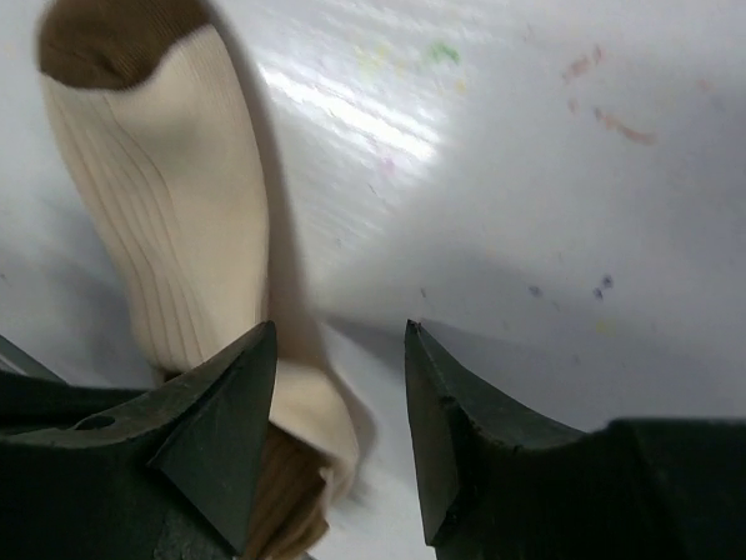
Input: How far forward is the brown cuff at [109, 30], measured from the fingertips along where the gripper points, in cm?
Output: 5.8 cm
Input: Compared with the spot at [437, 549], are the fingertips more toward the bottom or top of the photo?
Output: Top
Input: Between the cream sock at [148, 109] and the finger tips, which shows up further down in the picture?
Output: The finger tips
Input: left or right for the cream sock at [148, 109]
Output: Left
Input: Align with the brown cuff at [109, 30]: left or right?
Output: Left
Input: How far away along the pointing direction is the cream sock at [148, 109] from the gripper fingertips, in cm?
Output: 4.7 cm
